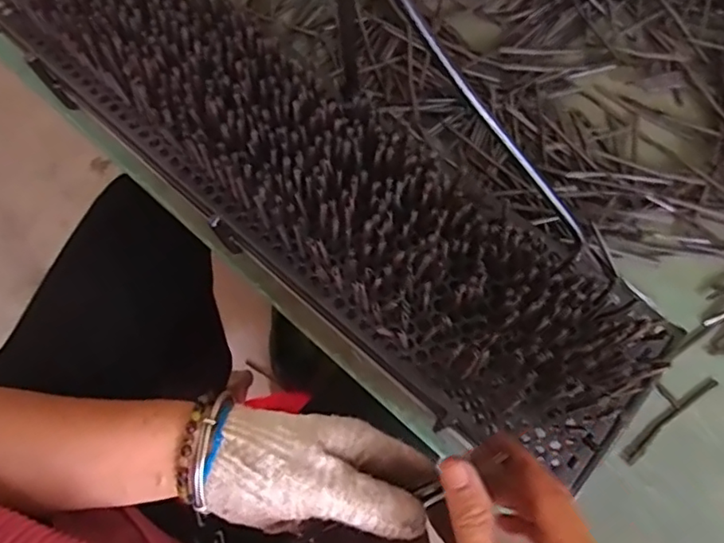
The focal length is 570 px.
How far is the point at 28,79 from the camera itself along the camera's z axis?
56.0cm

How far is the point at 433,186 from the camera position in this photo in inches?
14.80

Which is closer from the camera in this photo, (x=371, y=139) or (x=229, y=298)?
(x=371, y=139)

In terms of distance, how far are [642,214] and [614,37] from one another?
180 mm

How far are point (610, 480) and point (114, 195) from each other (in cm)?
53.6

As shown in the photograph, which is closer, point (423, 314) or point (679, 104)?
point (423, 314)

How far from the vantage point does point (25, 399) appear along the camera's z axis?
329 mm

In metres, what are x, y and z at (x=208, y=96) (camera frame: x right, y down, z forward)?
(-0.111, -0.126, 0.401)

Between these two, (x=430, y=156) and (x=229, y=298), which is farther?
(x=229, y=298)

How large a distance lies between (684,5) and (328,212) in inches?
16.90

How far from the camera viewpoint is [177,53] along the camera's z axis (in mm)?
411

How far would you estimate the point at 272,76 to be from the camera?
0.403 metres

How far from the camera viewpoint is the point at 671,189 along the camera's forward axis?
0.486 metres

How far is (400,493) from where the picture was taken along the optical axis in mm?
316

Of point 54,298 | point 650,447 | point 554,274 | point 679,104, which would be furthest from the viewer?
point 54,298

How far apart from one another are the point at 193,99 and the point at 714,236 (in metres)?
0.436

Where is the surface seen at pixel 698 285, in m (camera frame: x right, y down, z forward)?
(0.277, 0.010, 0.476)

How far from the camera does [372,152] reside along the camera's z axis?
0.388m

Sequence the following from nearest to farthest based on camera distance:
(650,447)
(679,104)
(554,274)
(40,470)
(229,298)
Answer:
(40,470) < (554,274) < (650,447) < (679,104) < (229,298)

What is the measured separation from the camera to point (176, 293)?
66.4 centimetres

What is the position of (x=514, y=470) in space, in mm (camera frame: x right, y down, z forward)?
(80, 104, 309)

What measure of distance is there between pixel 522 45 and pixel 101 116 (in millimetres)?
387

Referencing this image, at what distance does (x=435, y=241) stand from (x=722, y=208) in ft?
0.959
